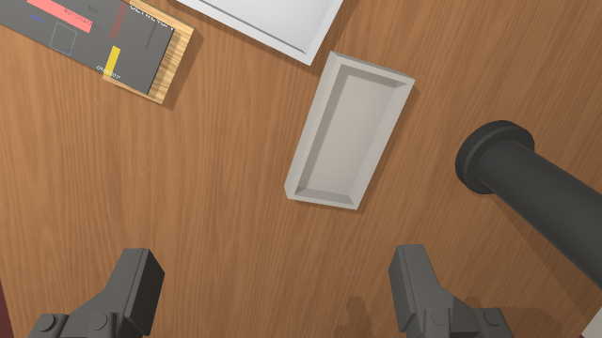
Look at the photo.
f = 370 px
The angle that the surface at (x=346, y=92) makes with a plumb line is 90°.
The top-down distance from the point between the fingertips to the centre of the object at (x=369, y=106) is 122 mm.
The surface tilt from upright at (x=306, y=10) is 90°.
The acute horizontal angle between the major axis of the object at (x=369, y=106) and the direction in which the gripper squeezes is 71°.
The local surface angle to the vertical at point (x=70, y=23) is 82°.
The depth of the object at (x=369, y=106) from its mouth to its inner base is 20 mm.
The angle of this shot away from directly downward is 31°.
